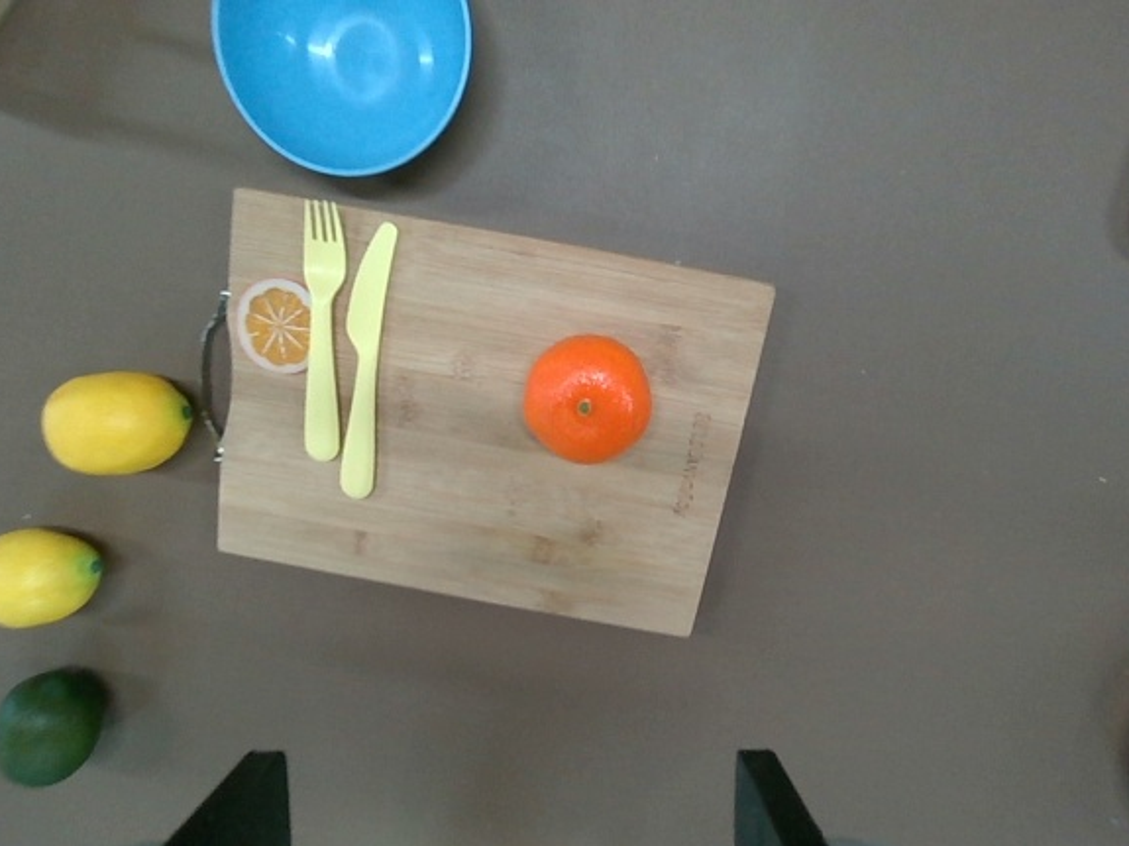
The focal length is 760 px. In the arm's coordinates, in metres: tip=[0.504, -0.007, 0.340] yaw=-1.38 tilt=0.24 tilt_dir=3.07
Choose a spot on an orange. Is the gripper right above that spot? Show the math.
Orange: at (588, 399)
Going straight down, the gripper lands at: (573, 434)
Gap right in the picture ≈ 0.008 m
Gap up in the picture ≈ 0.021 m
Picture right, in the arm's axes = (cos(yaw), sin(yaw)) = (cos(-1.38), sin(-1.38)) = (0.190, -0.982)
Picture up, in the arm's axes = (-sin(yaw), cos(yaw)) = (0.982, 0.190)
Move = gap right × picture right + gap up × picture up = 0.008 × (0.190, -0.982) + 0.021 × (0.982, 0.190) = (0.022, -0.004) m
New position = tip + move = (0.504, -0.007) + (0.022, -0.004) = (0.526, -0.011) m
Distance to move = √(0.022² + (-0.004)²) = 0.022 m
Lined up (within 0.02 m)? 0.022 ≥ 0.02, so no
